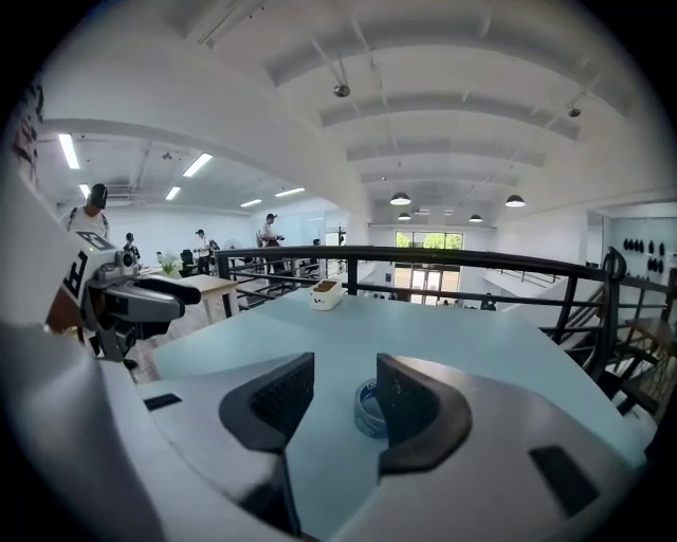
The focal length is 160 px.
I need to know: is point (467, 255) over 39 inches from the camera? Format: JSON -> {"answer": false}
Give the 3D distance separating point (389, 303) and point (254, 220). In inches, please. Format: JSON -> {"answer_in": 284.7}
Checking: how far is point (342, 297) from my camera right now in inches? Format: JSON -> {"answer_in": 31.3}
Order point (389, 303) and point (371, 155) by distance to the camera: which is closest? Format: JSON -> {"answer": "point (389, 303)"}
Can you tell me whether point (254, 220) or point (308, 130) is closer to the camera? Format: JSON -> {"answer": "point (308, 130)"}
Estimate the camera's range to point (298, 307). In inches, please. Format: JSON -> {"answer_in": 27.6}
